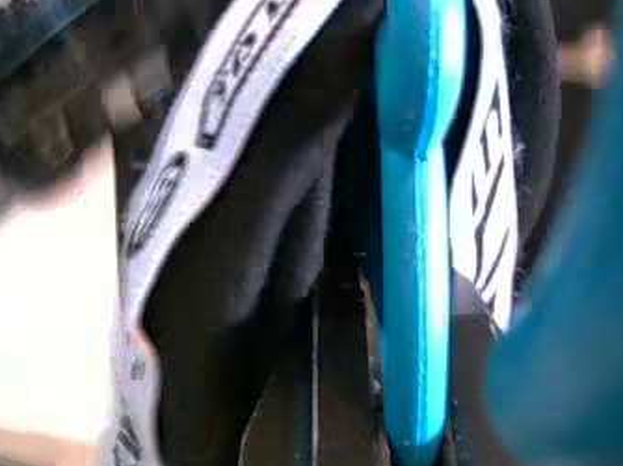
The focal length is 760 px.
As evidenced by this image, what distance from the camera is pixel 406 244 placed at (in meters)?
0.070

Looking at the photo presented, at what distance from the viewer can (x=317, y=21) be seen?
8.2 centimetres

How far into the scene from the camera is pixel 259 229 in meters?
0.086

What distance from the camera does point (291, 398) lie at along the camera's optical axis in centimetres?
7.4

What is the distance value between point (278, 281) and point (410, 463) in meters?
0.026

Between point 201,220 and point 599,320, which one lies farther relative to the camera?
point 201,220

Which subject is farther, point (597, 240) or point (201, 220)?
point (201, 220)

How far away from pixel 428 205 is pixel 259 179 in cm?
2.3

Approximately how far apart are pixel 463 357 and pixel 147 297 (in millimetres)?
37

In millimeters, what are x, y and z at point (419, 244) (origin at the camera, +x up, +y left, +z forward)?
(-1, -10, 70)

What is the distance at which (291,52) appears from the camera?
0.270ft

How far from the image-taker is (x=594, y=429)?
0.205 feet

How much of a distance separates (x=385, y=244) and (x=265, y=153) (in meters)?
0.021

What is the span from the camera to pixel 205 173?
0.086 metres

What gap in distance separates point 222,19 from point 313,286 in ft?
0.114

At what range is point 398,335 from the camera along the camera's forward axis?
7.1 centimetres

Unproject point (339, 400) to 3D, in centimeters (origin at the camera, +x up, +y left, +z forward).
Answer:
(-1.6, -0.3, 7.3)

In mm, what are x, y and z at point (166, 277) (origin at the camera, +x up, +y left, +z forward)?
(-5, 17, 88)

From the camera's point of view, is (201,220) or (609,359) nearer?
(609,359)

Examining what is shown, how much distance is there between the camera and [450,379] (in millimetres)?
73
